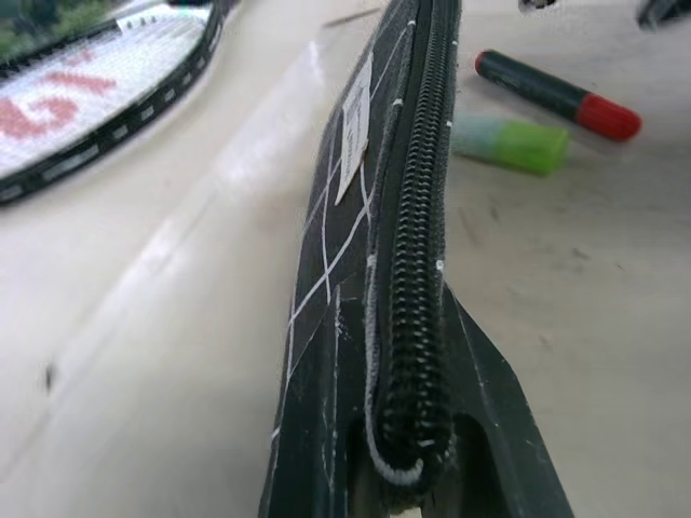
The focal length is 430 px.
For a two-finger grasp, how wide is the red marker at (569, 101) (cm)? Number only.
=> 1.6
